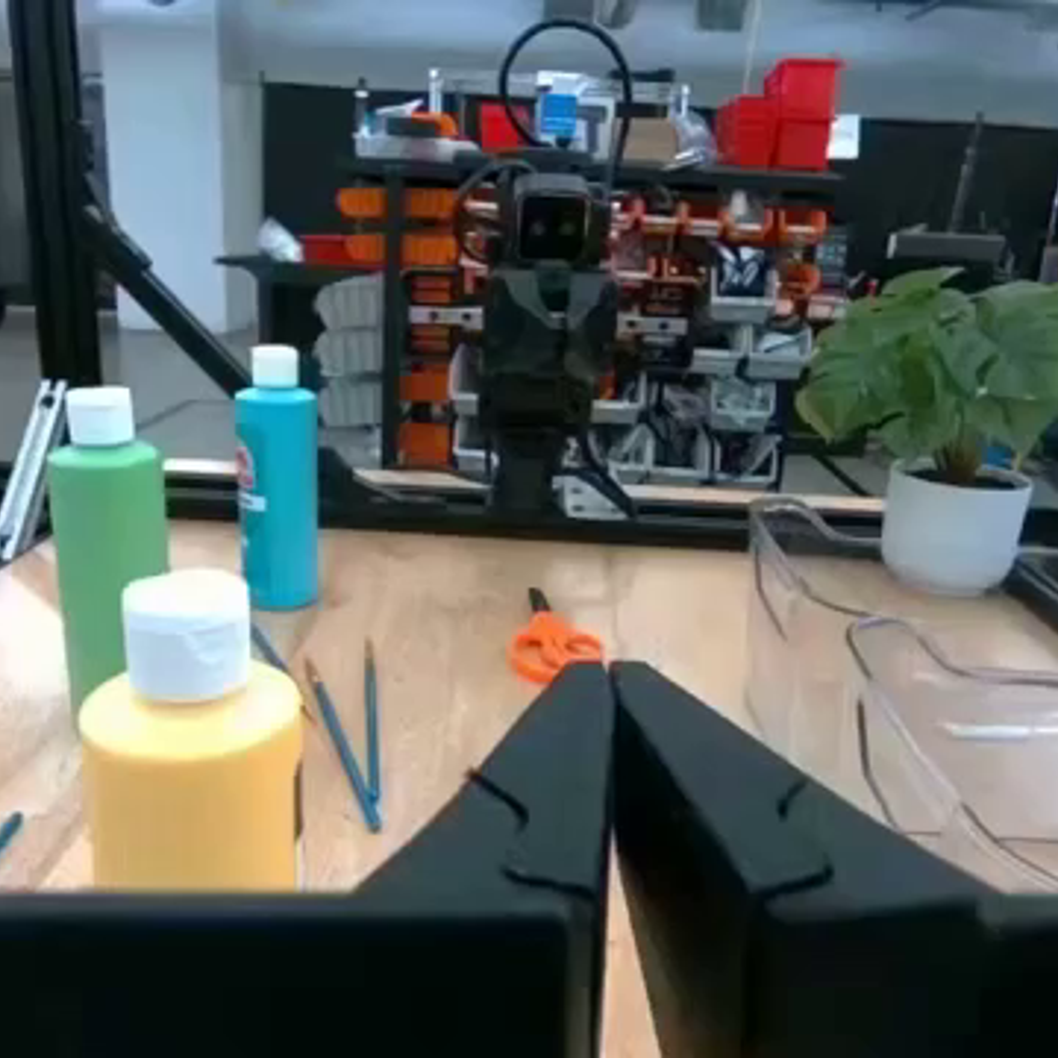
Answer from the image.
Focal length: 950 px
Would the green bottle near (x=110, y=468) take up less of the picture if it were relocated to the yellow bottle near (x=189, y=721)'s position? no
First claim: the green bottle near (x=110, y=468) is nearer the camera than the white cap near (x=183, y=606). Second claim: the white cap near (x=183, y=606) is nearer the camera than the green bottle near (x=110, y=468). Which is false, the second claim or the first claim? the first claim
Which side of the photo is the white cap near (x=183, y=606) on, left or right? left
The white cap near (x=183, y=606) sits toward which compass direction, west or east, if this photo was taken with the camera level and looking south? east
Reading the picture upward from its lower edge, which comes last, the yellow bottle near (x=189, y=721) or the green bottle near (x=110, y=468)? the green bottle
